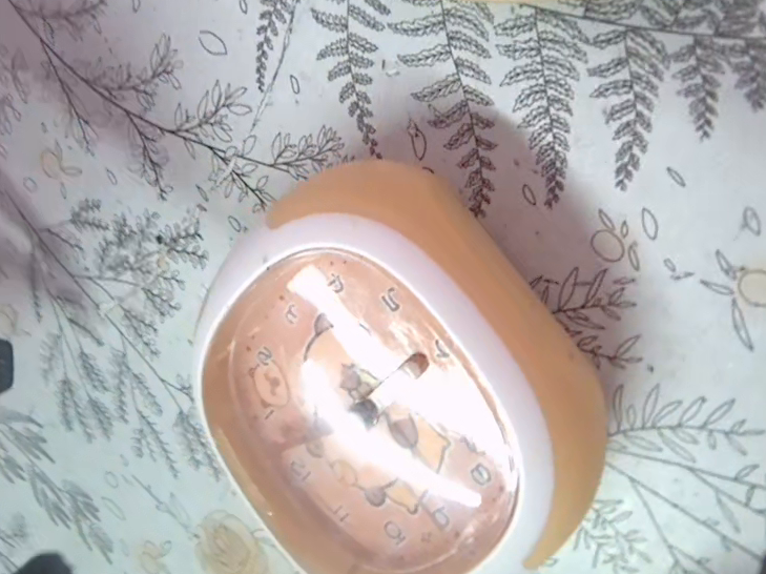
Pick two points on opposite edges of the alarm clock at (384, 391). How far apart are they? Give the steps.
True size ≈ 9.4 cm
Endpoints: (255, 229), (527, 570)
Apparent size = √((527 - 255)² + (570 - 229)²) = 436 px
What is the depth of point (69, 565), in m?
0.283
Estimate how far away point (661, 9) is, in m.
0.157
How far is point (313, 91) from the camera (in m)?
0.197
